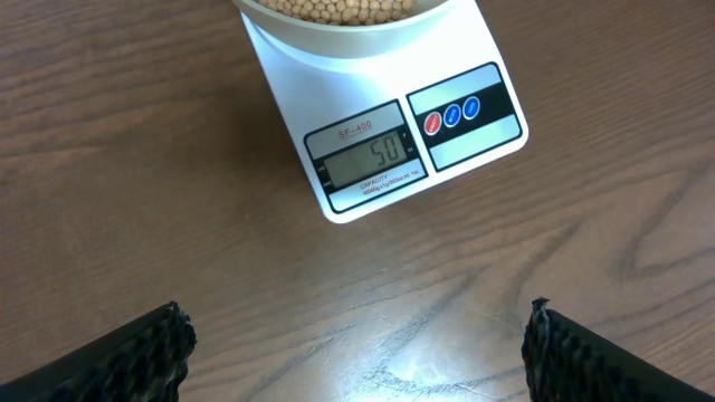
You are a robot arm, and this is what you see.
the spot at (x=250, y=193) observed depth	246 mm
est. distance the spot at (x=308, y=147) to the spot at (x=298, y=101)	31 mm
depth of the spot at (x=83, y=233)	237 mm
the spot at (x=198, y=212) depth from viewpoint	243 mm
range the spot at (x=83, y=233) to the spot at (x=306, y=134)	162 mm
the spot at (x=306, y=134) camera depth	231 mm
